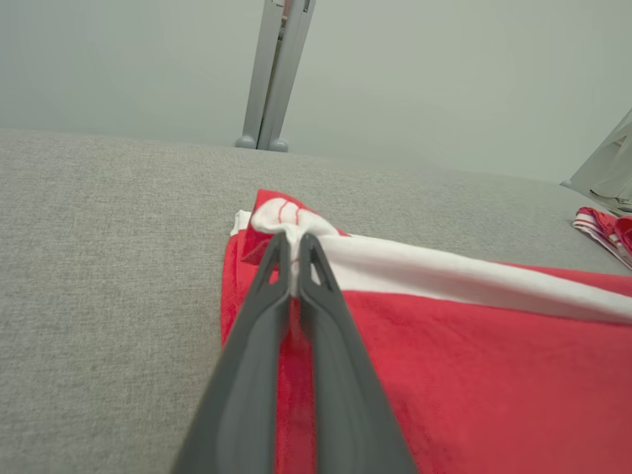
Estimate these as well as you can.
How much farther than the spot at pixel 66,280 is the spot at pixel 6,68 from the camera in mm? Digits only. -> 261
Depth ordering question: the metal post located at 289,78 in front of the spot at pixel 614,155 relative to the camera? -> yes
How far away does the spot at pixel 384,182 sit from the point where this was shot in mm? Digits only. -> 344
